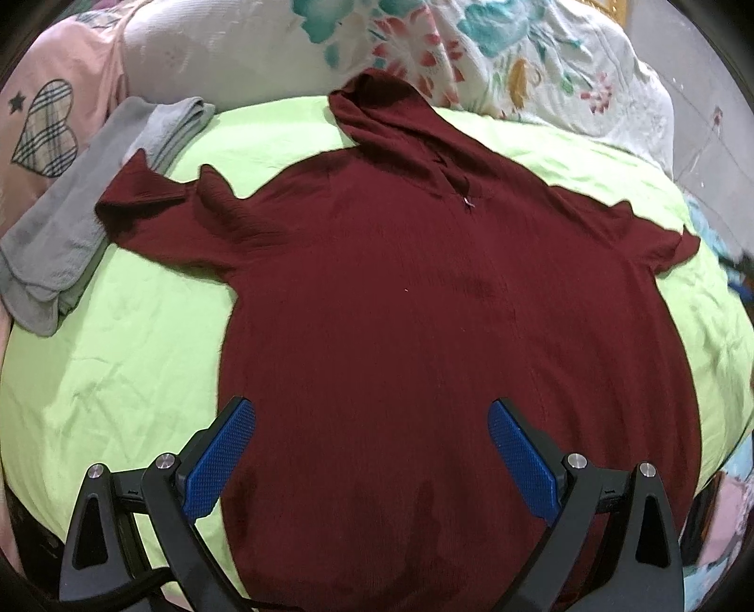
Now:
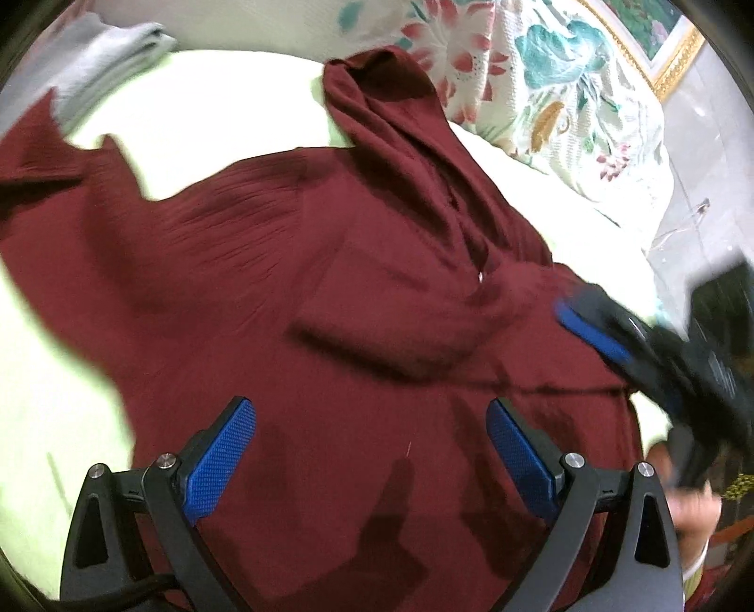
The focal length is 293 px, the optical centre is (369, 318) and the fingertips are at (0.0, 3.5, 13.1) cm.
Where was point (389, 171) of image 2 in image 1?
[384, 152]
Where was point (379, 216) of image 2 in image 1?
[382, 180]
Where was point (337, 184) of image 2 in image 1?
[352, 168]
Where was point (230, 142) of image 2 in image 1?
[279, 158]
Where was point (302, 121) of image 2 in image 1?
[322, 138]
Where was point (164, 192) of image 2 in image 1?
[246, 194]
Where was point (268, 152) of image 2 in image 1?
[303, 159]
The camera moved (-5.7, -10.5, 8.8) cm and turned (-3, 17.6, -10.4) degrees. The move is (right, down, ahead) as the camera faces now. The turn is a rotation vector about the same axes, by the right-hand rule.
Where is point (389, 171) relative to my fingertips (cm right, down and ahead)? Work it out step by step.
In image 1: (384, 152)
Lens distortion: too large to triangulate
Depth ~ 22.3 cm
Right of the camera ~ 1.7 cm
Down from the camera ~ -12.3 cm
Offset = (right, down, depth) - fingertips = (1.7, -12.3, 22.3) - (0.0, 3.5, 13.1) = (1.7, -15.8, 9.2) cm
Between the fingers? no
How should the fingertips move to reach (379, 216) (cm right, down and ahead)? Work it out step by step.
In image 1: (382, 180)
Lens distortion: too large to triangulate
Depth ~ 21.6 cm
Right of the camera ~ 0.7 cm
Down from the camera ~ -7.8 cm
Offset = (right, down, depth) - fingertips = (0.7, -7.8, 21.6) - (0.0, 3.5, 13.1) = (0.7, -11.3, 8.5) cm
Between the fingers? no
